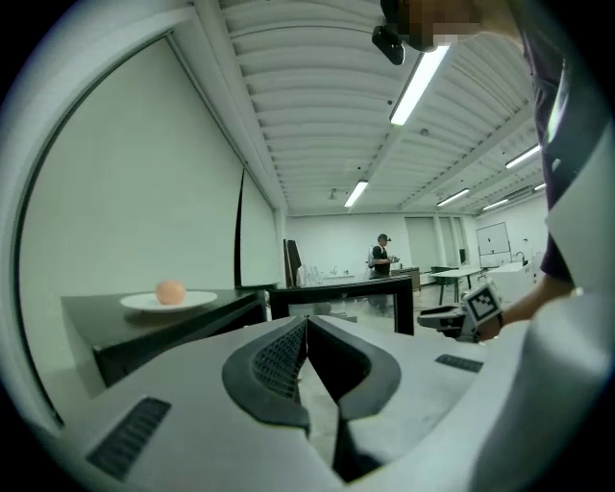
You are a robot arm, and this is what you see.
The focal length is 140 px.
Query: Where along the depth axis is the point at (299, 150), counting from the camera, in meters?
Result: about 2.095 m
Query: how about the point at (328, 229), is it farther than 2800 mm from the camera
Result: yep
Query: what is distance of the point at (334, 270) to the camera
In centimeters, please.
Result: about 413.6 cm
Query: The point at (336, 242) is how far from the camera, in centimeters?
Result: about 422.7 cm
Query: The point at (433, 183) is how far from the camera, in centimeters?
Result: about 282.7 cm
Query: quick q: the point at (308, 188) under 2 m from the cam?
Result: nope
